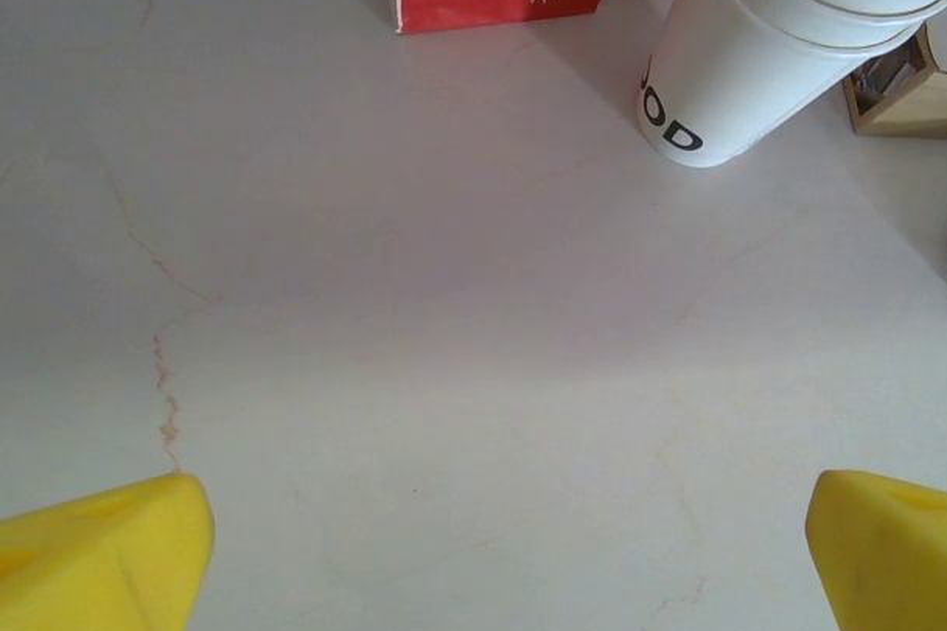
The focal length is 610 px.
- TCP centering move for the cup at pixel 817,22: 100 millimetres to the right and 61 millimetres up
- end effector to the cup at pixel 817,22 axial: 144 millimetres
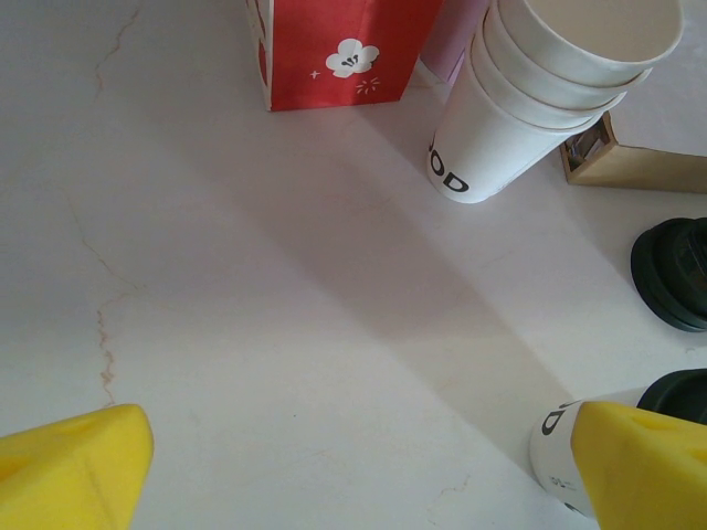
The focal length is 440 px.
- TCP centering move for the red bag at pixel 327,54: 21 millimetres to the left and 73 millimetres up
- end effector to the red bag at pixel 327,54 axial: 248 millimetres
